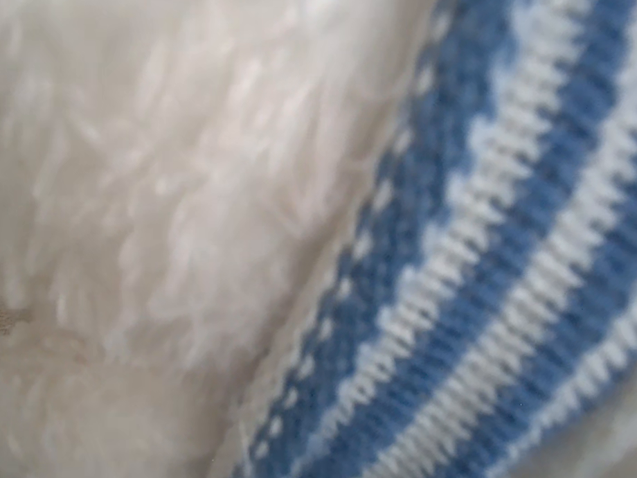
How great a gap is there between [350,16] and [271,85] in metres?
0.011

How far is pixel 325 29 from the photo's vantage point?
50 mm

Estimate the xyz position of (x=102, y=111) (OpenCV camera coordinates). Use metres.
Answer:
(-0.024, -0.013, 0.047)

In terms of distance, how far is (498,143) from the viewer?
0.054 metres

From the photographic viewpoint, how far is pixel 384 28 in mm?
52

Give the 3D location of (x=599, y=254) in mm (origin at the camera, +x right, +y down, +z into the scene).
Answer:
(29, 2, 58)

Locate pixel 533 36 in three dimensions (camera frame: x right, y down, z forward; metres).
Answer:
(0.021, -0.019, 0.053)

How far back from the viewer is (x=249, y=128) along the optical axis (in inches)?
1.97

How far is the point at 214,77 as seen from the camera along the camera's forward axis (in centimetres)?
4.7

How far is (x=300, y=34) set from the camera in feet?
0.161

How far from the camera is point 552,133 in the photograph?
0.056 m

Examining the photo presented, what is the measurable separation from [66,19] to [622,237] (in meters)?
0.063

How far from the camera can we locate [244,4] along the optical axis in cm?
4.7

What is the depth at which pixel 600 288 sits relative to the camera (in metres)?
0.059
